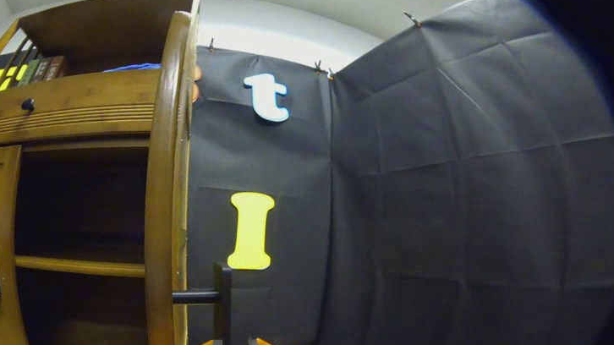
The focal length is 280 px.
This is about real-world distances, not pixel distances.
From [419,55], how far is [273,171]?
80.5 cm

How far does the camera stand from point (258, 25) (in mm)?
1372

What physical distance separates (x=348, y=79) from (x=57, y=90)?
46.38 inches

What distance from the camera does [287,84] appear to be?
1250mm

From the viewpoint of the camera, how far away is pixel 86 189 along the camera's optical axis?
0.570 metres

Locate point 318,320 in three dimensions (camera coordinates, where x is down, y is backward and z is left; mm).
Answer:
(711, -1024, -90)

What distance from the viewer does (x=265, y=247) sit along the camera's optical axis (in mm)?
981

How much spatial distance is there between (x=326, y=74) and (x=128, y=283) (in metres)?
1.405

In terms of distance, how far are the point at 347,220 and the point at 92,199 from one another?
91.6 centimetres

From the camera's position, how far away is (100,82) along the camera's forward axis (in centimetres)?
35.4

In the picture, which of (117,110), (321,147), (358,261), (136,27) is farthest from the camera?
(321,147)

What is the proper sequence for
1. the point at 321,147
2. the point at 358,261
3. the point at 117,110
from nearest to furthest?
the point at 117,110 < the point at 358,261 < the point at 321,147

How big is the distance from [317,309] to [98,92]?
3.779 feet

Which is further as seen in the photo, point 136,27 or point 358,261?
point 358,261

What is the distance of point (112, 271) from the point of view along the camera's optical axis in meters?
0.300

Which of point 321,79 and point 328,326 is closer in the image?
point 328,326

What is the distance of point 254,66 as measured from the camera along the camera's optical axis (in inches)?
47.13

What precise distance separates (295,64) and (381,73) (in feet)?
1.551

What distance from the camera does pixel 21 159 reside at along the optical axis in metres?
0.271

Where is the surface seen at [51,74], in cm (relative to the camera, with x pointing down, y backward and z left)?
(-40.4, -50.1, 71.7)

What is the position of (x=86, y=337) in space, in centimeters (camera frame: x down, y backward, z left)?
(50.6, -41.7, 57.5)

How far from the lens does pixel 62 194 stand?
1.738 ft

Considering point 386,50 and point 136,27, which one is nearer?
point 136,27
